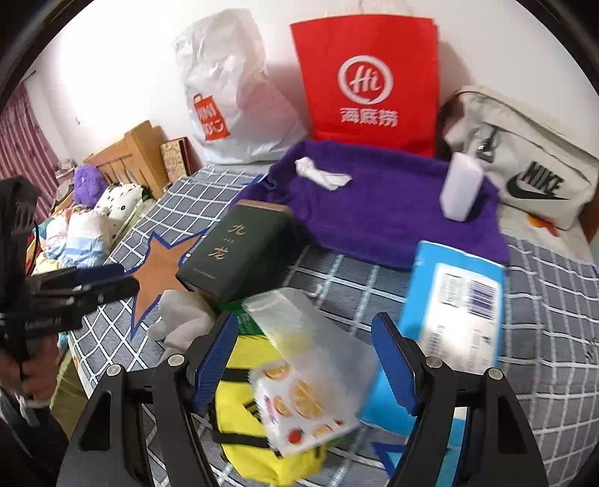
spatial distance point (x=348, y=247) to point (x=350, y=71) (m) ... 0.28
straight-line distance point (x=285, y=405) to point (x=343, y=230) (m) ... 0.18
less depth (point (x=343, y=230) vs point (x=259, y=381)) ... point (x=259, y=381)
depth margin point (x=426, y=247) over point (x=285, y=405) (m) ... 0.07
